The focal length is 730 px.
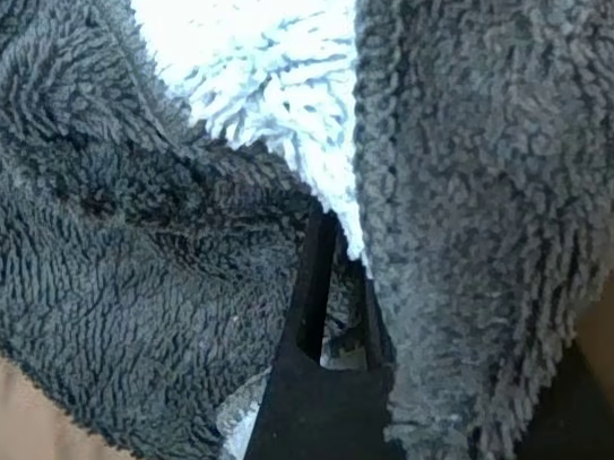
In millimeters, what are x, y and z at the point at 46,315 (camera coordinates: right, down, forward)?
(-49, 16, 142)

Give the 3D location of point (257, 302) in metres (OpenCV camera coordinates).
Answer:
(-0.009, 0.013, 0.135)

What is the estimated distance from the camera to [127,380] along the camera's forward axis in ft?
0.457

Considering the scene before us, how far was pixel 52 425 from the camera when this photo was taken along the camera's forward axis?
0.595ft

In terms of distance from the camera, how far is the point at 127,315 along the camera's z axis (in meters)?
0.139

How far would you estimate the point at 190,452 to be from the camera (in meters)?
0.144

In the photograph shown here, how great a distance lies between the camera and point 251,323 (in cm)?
13.6

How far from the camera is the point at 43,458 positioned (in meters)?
0.188

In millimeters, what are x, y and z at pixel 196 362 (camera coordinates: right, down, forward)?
(-20, 24, 138)

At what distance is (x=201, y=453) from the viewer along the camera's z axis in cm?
14.5

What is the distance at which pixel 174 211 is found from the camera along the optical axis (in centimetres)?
12.6

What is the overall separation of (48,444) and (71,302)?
62 millimetres

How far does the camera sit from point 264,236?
13.0 centimetres
